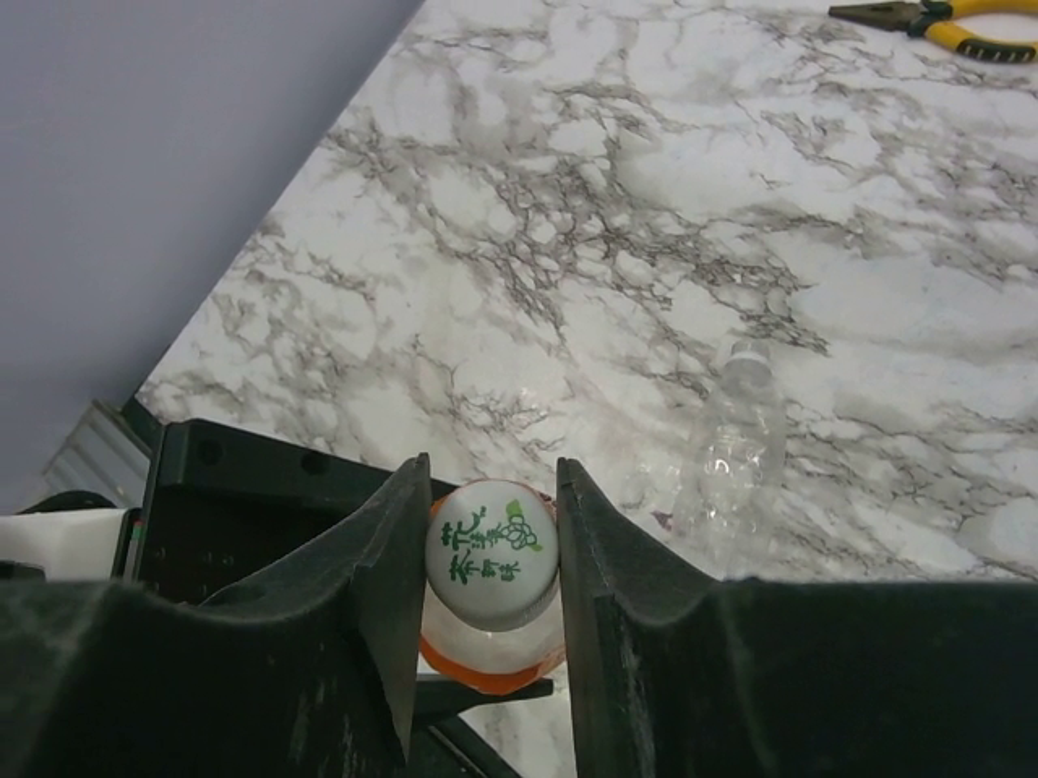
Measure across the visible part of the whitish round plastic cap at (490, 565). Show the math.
Real size ≈ 3.0 cm
Edge pixels: (483, 627), (501, 481)
Apparent size = √((501 − 483)² + (627 − 481)²) = 147 px
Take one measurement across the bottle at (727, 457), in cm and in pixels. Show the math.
Real size ≈ 6.6 cm
Edge pixels: (690, 452), (783, 466)
Apparent size = √((783 − 690)² + (466 − 452)²) = 94 px
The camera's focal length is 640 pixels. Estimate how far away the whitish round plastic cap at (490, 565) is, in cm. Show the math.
Depth = focal length × real size ÷ apparent size = 640 × 3.0 ÷ 147 = 13.1 cm
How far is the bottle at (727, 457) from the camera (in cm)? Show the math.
Depth = focal length × real size ÷ apparent size = 640 × 6.6 ÷ 94 = 44.9 cm
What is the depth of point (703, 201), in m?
0.529
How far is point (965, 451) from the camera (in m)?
0.422
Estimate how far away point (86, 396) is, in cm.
66.0
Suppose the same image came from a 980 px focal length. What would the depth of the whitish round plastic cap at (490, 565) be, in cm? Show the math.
Depth = focal length × real size ÷ apparent size = 980 × 3.0 ÷ 147 = 20.0 cm
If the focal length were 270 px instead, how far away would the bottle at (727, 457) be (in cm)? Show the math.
Depth = focal length × real size ÷ apparent size = 270 × 6.6 ÷ 94 = 19.0 cm
